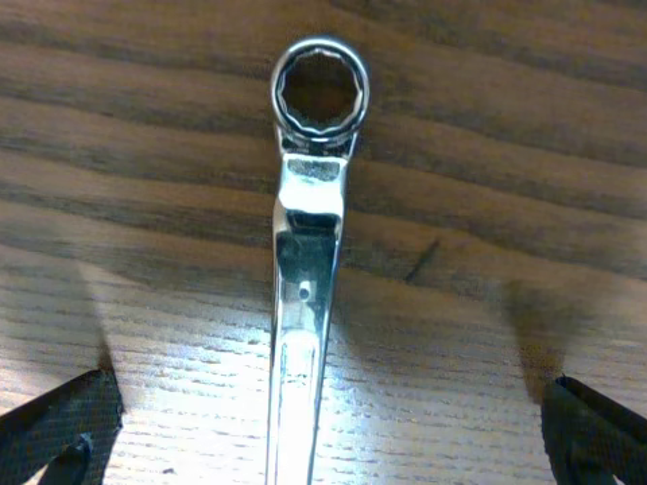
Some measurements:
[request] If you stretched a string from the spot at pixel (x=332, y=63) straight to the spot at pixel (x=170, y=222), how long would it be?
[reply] Around 42 mm, point to point.
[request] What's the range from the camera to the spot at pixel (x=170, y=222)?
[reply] About 85 mm from the camera.
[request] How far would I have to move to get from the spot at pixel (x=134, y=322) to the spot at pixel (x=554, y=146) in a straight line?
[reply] It comes to 90 mm.
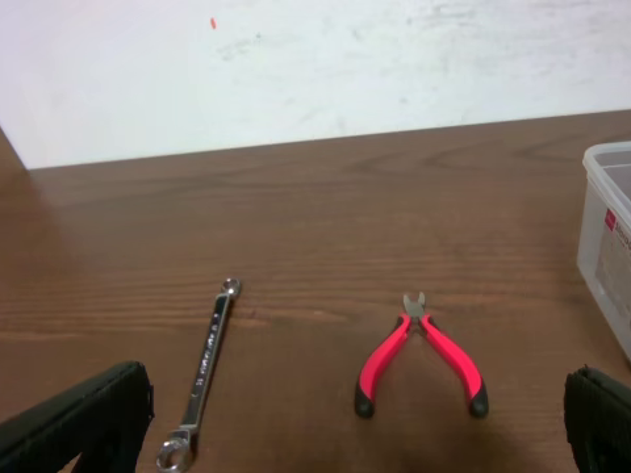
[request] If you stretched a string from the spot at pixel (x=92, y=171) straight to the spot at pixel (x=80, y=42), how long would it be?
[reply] Around 176 mm, point to point.
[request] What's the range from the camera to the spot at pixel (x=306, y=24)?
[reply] About 523 mm from the camera.
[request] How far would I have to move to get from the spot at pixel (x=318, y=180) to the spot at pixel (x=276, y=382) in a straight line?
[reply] It comes to 280 mm.
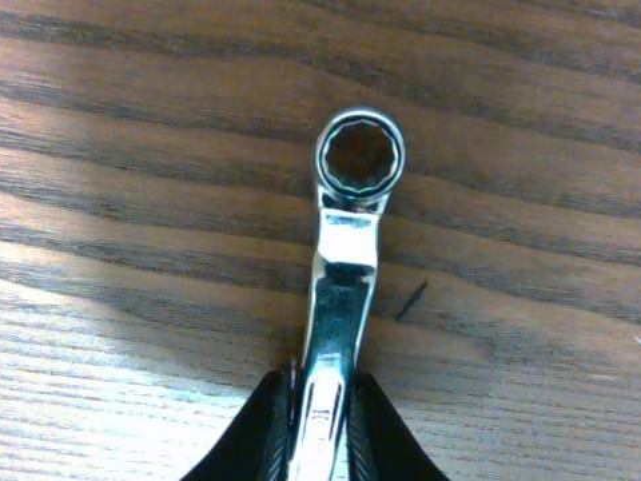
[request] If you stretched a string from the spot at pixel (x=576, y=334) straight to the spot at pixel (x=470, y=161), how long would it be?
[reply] Around 47 mm, point to point.
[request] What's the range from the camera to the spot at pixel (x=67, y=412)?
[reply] About 101 mm from the camera.
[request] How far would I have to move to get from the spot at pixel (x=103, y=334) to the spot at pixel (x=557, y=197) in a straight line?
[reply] It comes to 99 mm.
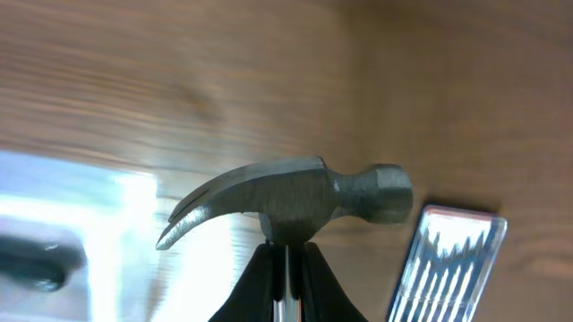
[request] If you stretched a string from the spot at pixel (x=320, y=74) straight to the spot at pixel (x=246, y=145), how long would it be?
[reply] Around 81 mm, point to point.
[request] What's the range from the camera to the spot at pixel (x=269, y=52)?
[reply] About 219 mm from the camera.
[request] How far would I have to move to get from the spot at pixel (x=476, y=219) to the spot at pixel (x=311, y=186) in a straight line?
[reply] It comes to 243 mm.
